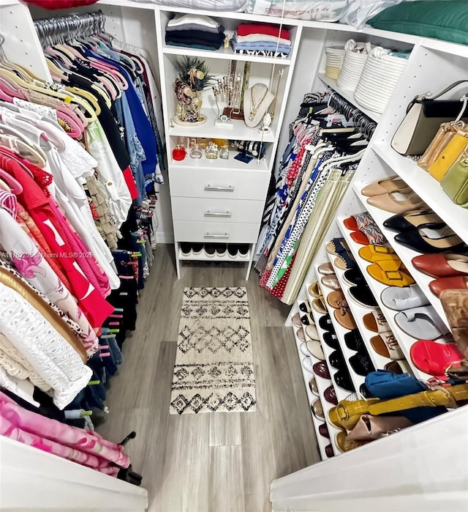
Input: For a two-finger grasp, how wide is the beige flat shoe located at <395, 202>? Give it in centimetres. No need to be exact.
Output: 8 centimetres or so.
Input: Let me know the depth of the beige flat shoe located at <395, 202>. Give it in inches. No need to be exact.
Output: About 50 inches.
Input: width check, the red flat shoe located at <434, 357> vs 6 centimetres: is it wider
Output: yes
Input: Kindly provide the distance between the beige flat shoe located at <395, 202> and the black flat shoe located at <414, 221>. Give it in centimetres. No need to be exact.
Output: The distance is about 12 centimetres.
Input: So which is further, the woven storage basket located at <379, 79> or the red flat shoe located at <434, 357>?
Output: The woven storage basket is further away.
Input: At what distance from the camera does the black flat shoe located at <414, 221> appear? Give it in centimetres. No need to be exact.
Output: That's 117 centimetres.
